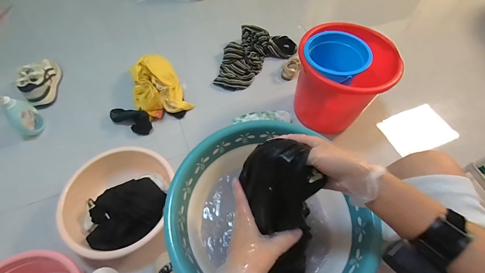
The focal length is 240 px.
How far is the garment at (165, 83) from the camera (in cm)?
101.1
